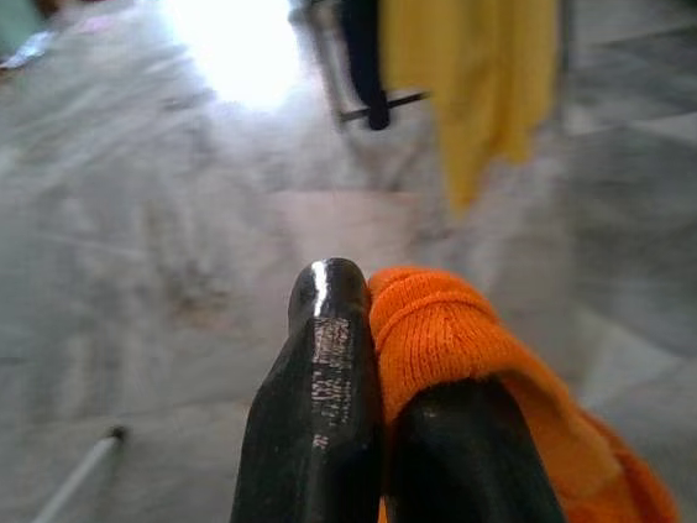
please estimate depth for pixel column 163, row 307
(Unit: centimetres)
Estimated at 101.9 centimetres.
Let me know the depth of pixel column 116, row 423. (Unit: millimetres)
892 millimetres from the camera.
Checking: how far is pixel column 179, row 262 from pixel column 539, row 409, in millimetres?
approx 1086 millimetres
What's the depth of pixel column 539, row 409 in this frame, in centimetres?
The depth is 7.4 centimetres.
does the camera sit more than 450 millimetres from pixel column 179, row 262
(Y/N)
Y.
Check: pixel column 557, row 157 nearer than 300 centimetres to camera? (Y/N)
Y.
